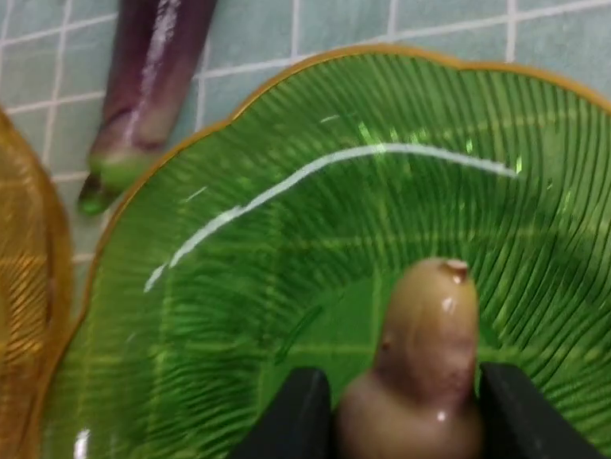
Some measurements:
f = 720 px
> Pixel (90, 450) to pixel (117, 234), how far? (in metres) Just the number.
0.08
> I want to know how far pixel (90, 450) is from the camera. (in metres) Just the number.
0.28
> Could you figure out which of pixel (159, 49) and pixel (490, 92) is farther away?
pixel (159, 49)
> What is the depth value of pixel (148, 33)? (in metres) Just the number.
0.32
